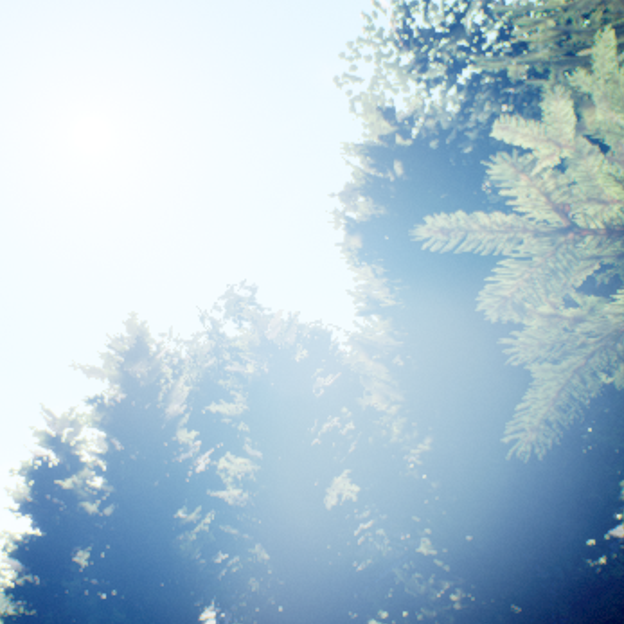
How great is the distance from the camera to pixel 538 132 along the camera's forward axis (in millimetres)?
4681

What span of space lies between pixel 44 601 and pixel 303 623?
10.1 m

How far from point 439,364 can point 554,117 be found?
7.85 metres

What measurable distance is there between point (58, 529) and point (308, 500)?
932 cm

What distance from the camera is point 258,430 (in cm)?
1435

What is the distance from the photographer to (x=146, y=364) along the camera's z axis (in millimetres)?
19149

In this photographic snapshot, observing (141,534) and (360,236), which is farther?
(141,534)

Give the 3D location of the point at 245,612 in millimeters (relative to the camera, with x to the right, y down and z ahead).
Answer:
(-1578, 6851, 13225)

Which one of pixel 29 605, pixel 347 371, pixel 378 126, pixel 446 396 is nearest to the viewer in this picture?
pixel 446 396

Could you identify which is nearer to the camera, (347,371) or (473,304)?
(473,304)

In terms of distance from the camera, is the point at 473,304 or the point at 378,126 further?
the point at 378,126

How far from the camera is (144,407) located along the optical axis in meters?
17.6

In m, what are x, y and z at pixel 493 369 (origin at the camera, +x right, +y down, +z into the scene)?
(3.86, 1.23, 13.00)

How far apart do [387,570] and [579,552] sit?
11.2 meters

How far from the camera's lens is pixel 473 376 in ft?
39.6

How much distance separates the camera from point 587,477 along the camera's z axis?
36.0 feet

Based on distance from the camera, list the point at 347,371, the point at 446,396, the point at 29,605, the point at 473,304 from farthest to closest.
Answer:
the point at 347,371, the point at 29,605, the point at 473,304, the point at 446,396

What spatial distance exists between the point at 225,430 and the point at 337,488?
21889 millimetres

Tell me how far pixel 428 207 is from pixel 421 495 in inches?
233

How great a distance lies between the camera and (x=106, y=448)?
18696 millimetres

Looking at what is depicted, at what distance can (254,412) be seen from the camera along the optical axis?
15.2 meters

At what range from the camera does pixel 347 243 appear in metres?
14.6

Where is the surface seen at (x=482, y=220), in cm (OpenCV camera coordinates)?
(90, -50, 319)
